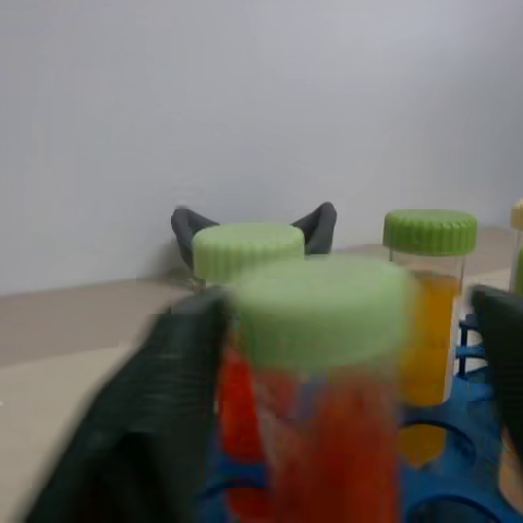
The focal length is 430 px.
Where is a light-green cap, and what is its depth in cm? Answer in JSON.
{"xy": [231, 250], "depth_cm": 11.8}
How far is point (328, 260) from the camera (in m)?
0.122
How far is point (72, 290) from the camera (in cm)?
46.4
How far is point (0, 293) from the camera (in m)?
0.455
